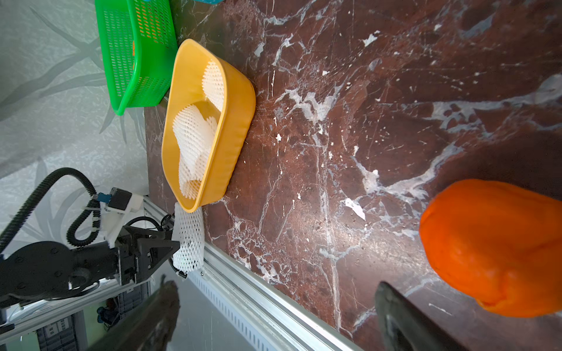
If you measured straight from pixel 419,322 to pixel 200,25 with a ruler, what would you get, in centimeters? -> roughly 49.0 centimeters
How far does the camera sit from pixel 419,322, in centimeters? -> roughly 6.8 centimeters
Looking at this photo, what's the depth of pixel 387,65, in centimeters? -> roughly 18.4 centimeters
How far away does pixel 219,39 sit from the point where this was shot, in centimeters? -> roughly 34.7 centimeters
How long would a straight line from pixel 219,39 to pixel 363,65 be, in centimeters? -> roughly 26.8 centimeters
